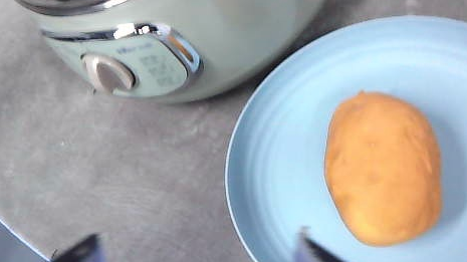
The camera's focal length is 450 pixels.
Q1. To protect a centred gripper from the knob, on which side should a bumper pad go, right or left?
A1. left

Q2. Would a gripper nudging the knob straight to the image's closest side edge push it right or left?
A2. left

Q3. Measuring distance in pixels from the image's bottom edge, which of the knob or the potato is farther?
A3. the knob

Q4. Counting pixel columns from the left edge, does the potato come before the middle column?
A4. no

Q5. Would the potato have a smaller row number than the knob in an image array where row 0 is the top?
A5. no

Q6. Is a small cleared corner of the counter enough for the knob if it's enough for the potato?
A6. yes

